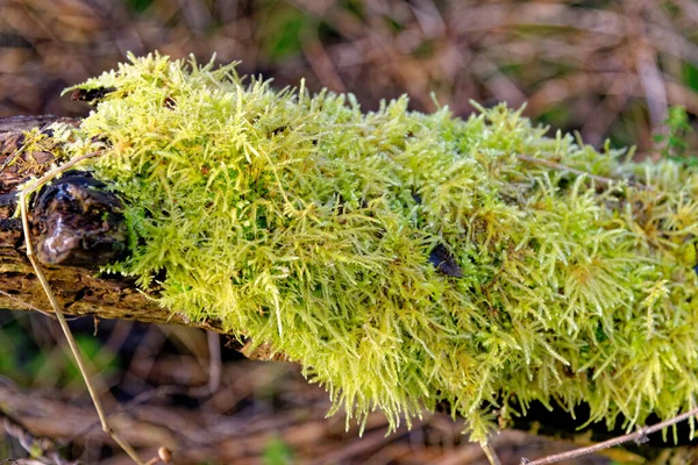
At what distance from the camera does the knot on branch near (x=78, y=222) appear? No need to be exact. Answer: Somewhere near 22 cm.
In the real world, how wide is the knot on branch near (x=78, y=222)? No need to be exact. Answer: Around 3 cm across.
